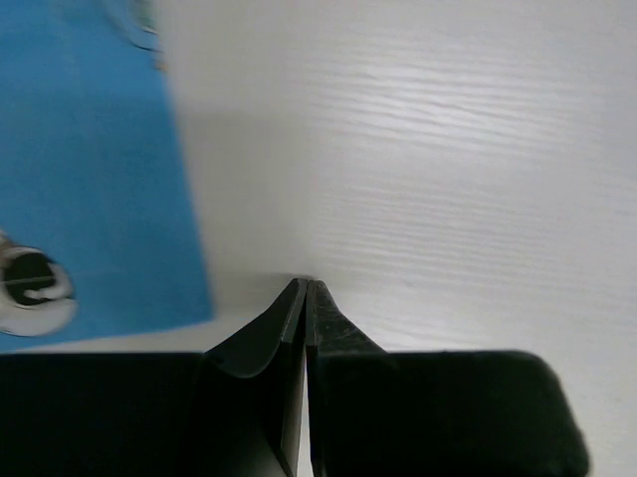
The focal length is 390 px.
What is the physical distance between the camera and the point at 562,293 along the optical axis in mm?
158

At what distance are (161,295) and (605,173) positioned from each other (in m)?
0.176

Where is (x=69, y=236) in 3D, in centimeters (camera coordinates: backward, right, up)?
(-14.1, -9.2, 0.3)

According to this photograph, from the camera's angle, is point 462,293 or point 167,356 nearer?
point 167,356

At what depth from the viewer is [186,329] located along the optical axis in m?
0.152

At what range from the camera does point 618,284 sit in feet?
0.522

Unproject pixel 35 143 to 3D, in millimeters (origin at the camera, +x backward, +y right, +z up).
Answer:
(-132, -98, 35)

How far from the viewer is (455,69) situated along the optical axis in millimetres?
135

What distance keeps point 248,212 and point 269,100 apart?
0.130 ft

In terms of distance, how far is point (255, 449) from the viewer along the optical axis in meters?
0.056

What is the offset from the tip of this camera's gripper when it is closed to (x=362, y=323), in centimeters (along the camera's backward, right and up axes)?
(-0.7, 2.2, -1.6)

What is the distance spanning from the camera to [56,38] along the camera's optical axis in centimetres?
12.4

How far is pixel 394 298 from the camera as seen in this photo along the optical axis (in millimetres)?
155

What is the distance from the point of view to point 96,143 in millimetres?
133

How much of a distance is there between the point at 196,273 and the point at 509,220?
12.1 centimetres

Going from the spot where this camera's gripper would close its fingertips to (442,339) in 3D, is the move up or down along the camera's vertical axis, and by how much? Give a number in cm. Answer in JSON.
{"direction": "down", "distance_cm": 2.3}

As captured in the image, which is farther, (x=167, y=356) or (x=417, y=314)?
(x=417, y=314)

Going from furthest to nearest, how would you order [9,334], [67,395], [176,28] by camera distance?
1. [9,334]
2. [176,28]
3. [67,395]

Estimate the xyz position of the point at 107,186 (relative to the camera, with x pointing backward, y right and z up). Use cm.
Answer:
(-13.7, -7.6, 2.1)

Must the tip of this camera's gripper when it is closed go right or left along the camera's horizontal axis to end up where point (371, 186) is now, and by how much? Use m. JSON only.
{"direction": "right", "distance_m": 0.024}

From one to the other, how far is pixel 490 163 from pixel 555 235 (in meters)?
0.041

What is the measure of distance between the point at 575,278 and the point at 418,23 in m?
0.117

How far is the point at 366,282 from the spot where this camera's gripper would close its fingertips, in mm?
24

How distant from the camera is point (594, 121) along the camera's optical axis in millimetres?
142

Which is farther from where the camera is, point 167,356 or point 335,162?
point 335,162

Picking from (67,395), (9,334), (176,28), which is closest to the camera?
(67,395)

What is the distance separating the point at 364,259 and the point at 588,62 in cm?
10.7
